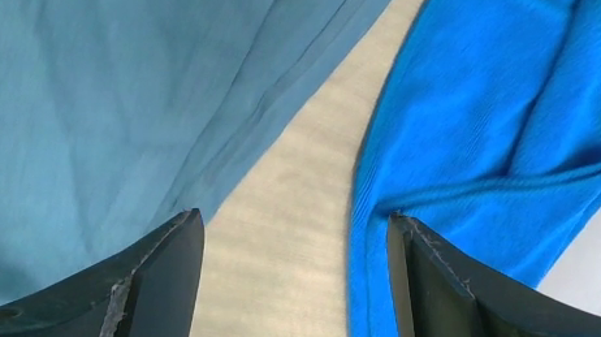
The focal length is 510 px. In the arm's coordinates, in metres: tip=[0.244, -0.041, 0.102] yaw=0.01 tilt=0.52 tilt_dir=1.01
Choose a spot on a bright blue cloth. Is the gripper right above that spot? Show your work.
Bright blue cloth: pixel (513, 152)
Where the gripper would land: (241, 124)
Gap right in the image ≈ 0.139 m
Gap up in the image ≈ -0.025 m
Image right, in the arm's axes = (cos(yaw), sin(yaw)) = (cos(0.01), sin(0.01)) = (1.000, 0.010)
Image up, in the arm's axes = (-sin(yaw), cos(yaw)) = (-0.010, 1.000)
Move = gap right × image right + gap up × image up = 0.139 × (1.000, 0.010) + (-0.025) × (-0.010, 1.000) = (0.139, -0.024) m
New position = tip + move = (0.244, -0.041) + (0.139, -0.024) = (0.383, -0.065) m
Length of the move = √(0.139² + (-0.024)²) = 0.141 m
Lined up (within 0.02 m)? 0.141 ≥ 0.02, so no
